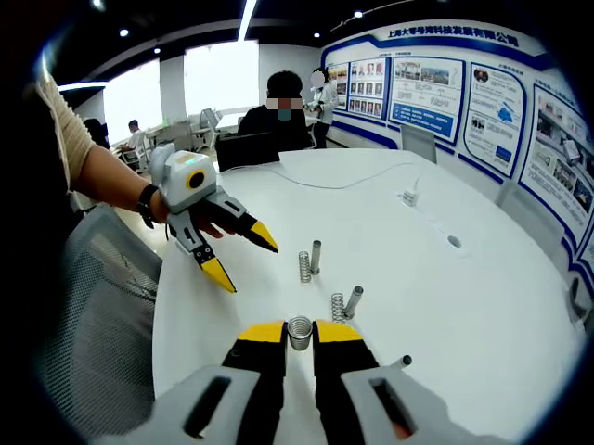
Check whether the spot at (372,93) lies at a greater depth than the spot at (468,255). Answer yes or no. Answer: yes
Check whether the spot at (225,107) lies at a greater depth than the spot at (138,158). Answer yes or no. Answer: yes
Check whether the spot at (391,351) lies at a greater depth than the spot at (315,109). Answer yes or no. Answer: no
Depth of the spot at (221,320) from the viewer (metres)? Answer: 0.22
